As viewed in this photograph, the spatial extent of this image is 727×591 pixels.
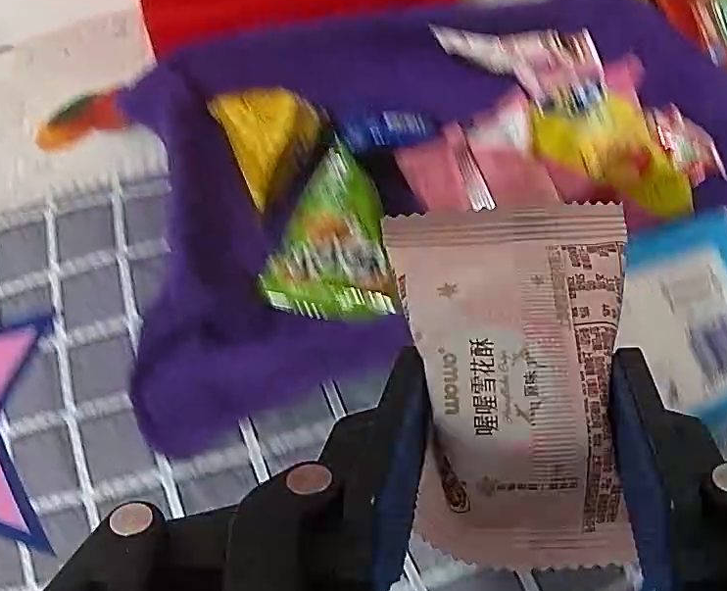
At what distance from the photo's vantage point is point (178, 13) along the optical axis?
1.105 ft

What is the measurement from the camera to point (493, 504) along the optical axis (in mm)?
111

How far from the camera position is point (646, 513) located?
79mm

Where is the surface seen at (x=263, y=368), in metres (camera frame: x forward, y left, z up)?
(0.241, 0.041, -0.030)

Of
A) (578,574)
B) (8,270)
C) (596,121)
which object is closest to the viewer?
(578,574)

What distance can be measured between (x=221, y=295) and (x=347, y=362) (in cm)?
6.1

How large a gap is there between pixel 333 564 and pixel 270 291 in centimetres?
21.9

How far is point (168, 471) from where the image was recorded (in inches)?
9.90

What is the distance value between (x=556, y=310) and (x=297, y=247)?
178 mm

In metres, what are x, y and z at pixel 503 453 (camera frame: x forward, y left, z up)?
(0.109, -0.025, -0.030)

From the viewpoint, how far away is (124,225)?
31.2 cm

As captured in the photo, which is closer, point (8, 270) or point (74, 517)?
point (74, 517)

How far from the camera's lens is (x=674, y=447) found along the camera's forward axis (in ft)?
0.26

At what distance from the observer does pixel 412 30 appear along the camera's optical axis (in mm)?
354

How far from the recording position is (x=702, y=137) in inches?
12.64

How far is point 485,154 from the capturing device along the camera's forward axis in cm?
27.1

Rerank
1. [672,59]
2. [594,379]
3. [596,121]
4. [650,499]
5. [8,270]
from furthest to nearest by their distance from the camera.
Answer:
[672,59] → [8,270] → [596,121] → [594,379] → [650,499]

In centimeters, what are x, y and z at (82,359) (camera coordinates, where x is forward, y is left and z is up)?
(27.6, 14.1, -3.5)

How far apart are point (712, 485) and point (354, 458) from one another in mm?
52

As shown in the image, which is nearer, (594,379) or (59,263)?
(594,379)

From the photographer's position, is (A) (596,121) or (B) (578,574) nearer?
(B) (578,574)

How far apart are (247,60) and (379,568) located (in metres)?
0.33

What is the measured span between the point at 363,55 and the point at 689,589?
0.35 m
